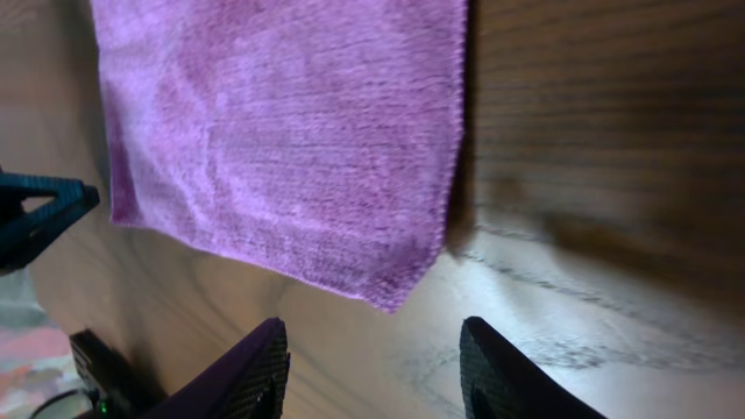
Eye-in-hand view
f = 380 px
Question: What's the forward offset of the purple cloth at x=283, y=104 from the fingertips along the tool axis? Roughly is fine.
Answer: 10 centimeters

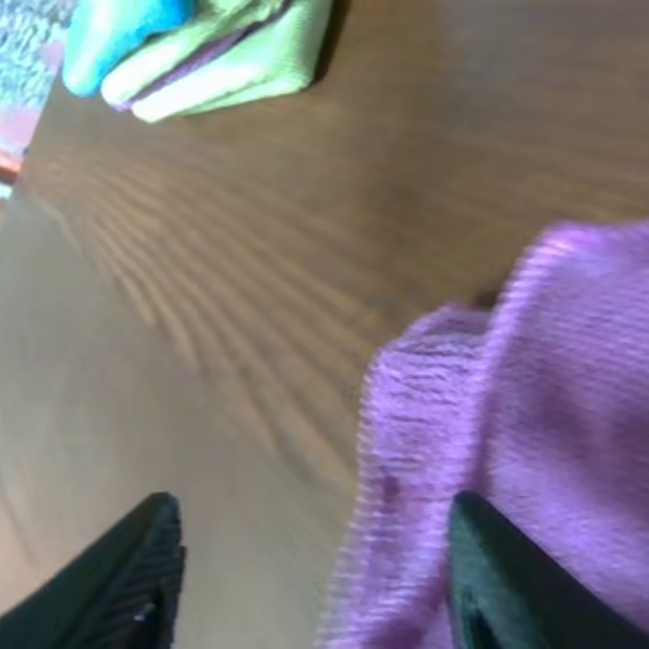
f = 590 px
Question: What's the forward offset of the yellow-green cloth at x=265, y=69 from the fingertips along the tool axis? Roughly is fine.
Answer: 23 centimeters

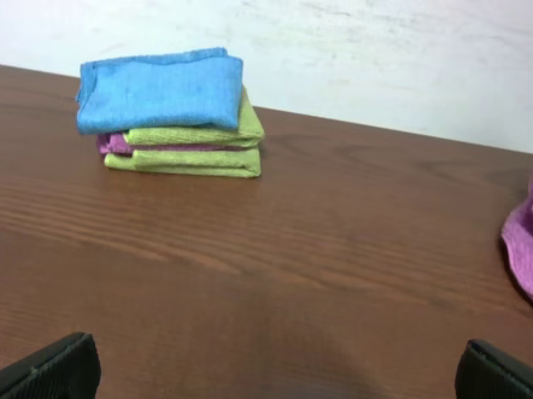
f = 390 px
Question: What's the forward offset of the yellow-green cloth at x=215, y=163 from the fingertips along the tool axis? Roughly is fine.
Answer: 34 centimeters

